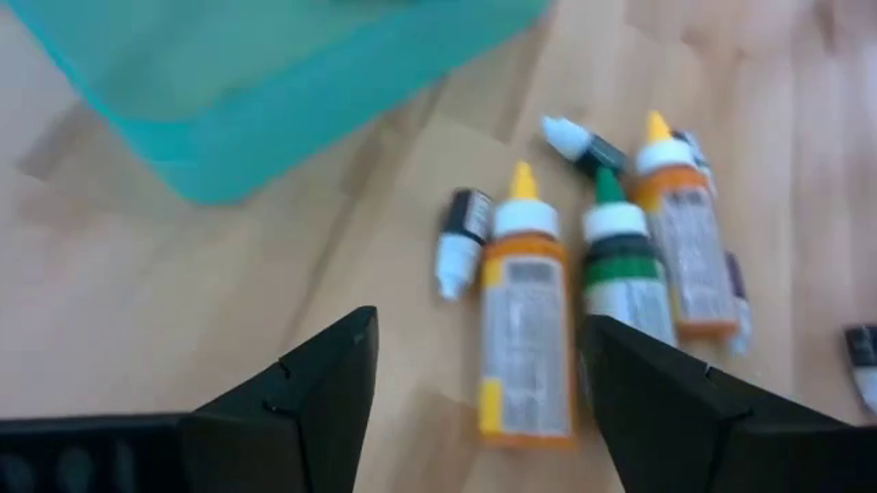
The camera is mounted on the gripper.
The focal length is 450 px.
The separation between the fingertips and the white cap located at <617, 218> measures 11.5 cm.
Your fingertips get to the orange-labelled bottle located at <528, 377> if you move the hand 2.0 cm to the right, 4.0 cm down and 3.6 cm forward.
